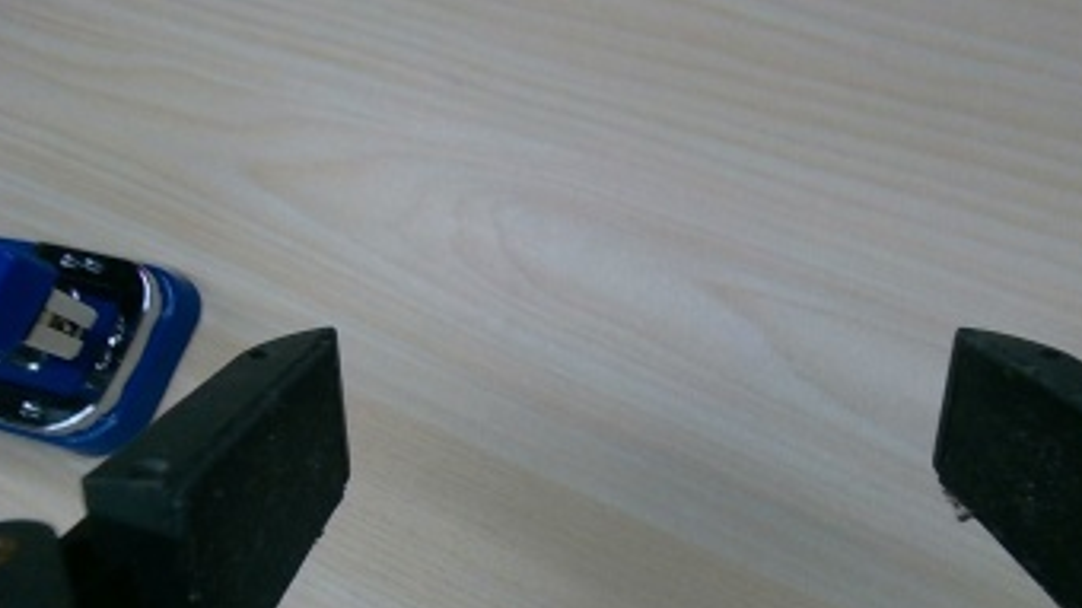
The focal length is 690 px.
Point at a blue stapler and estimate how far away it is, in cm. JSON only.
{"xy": [49, 326], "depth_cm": 17.6}
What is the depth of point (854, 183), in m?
0.212
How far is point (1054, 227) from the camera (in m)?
0.201
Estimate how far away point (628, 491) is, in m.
0.183
